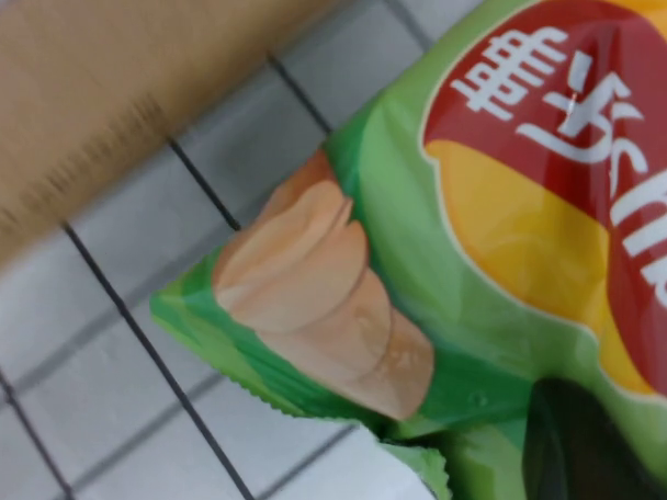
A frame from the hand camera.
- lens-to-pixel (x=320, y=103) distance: 25.7 centimetres
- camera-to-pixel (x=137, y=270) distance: 24.5 centimetres
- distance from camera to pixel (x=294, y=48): 26.3 centimetres
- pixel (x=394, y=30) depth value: 26.2 centimetres
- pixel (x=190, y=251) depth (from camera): 24.5 centimetres
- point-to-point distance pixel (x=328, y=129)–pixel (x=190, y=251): 7.0 centimetres
